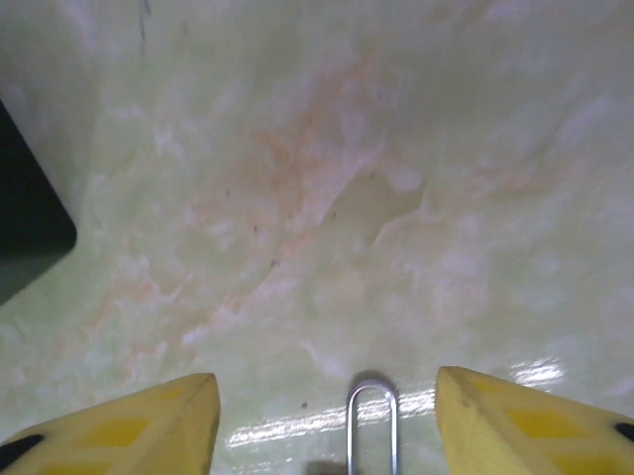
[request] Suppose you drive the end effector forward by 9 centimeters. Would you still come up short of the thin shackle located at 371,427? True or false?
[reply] False
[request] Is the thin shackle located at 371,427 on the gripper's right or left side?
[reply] Right
